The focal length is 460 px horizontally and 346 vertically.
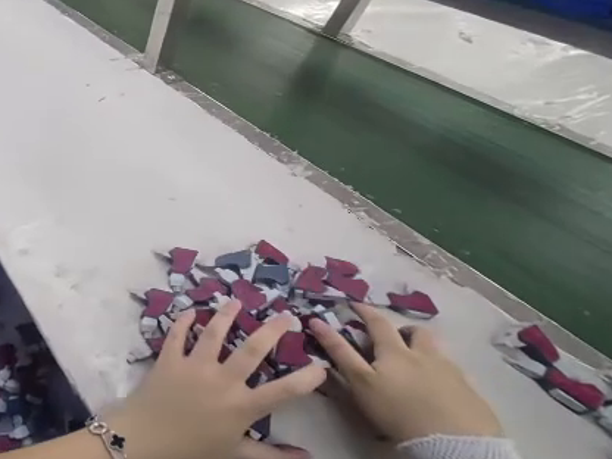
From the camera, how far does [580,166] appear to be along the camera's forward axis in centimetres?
95.0

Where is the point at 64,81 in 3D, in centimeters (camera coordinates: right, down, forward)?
(-34.5, -30.7, 64.9)

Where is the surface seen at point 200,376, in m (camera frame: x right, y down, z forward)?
(-0.077, 0.150, 0.391)

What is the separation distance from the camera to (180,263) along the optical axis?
1.639 ft

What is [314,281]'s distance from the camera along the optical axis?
53.4cm

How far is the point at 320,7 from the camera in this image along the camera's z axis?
1114mm

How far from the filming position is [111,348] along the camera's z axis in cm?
42.2

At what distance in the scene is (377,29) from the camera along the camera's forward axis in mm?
1136

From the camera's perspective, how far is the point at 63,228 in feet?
1.56

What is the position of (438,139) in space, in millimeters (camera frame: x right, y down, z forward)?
(181, -183, 860)

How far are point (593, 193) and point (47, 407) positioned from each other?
2.694 feet

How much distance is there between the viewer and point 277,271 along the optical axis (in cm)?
54.3

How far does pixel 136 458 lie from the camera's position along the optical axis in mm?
342
